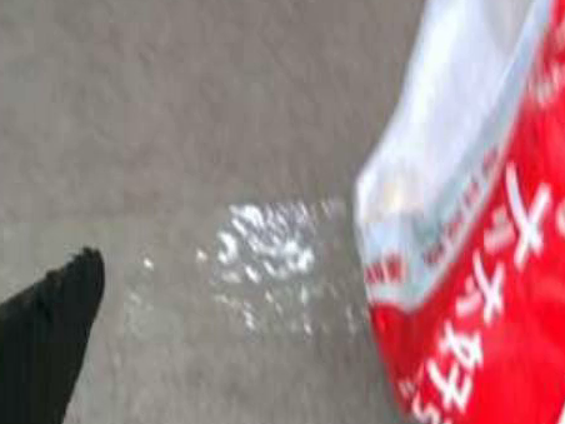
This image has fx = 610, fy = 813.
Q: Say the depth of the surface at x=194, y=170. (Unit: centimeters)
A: 26.4 centimeters
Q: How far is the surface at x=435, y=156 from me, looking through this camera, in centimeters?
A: 21.2 centimeters
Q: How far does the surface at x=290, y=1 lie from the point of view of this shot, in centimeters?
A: 24.5 centimeters
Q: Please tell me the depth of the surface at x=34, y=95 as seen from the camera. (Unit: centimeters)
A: 28.5 centimeters
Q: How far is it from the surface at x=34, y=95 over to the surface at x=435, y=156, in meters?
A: 0.182 meters
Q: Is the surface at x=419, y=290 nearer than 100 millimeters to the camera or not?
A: no
